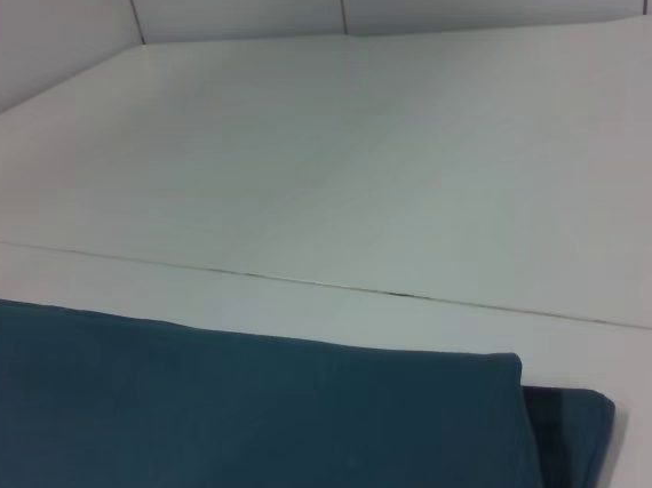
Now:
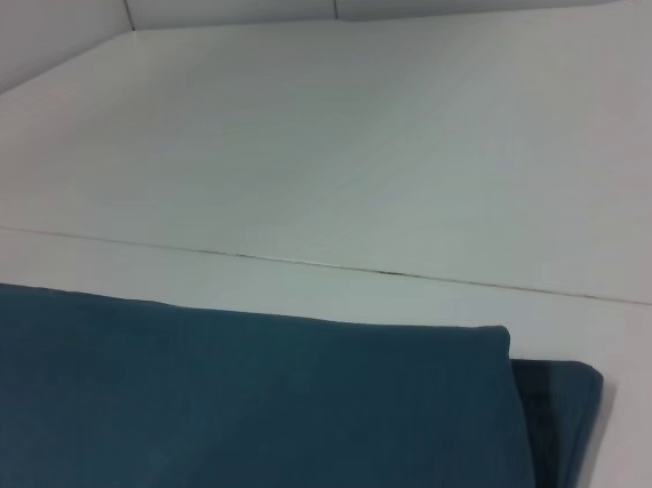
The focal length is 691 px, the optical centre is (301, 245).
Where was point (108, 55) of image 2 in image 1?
[117, 68]
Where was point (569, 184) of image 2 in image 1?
[579, 205]
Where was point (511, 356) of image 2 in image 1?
[523, 383]
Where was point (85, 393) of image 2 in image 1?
[95, 415]
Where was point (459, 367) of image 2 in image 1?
[470, 394]
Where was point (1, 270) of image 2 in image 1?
[11, 287]
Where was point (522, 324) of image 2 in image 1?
[533, 349]
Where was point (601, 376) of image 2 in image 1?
[612, 405]
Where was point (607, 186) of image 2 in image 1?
[618, 208]
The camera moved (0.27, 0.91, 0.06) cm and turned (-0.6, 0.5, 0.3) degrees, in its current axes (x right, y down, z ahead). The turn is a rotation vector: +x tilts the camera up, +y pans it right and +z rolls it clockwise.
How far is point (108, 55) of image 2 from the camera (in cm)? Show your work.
In image 1: (117, 68)
Lens distortion: small
Corrected for the turn = (117, 68) rotated by (0.6, -0.5, -0.3) degrees = (109, 61)
Parallax in y = 61 - 55 = 6 px, too small to triangulate
Estimated depth ≈ 109.6 cm
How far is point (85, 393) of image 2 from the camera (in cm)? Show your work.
In image 1: (95, 415)
Lens distortion: small
Corrected for the turn = (95, 415) rotated by (0.6, -0.5, -0.3) degrees = (90, 409)
Parallax in y = 409 - 393 = 16 px
Pixels from centre = 409 - 245 = 164 px
Depth = (focal length · move down - pixels from centre · move ahead) / parallax = (691 · 0.91 - 164 · 0.06) / 16 = (628.81 - 9.84) / 16 = 618.97 / 16 = 38.7 cm
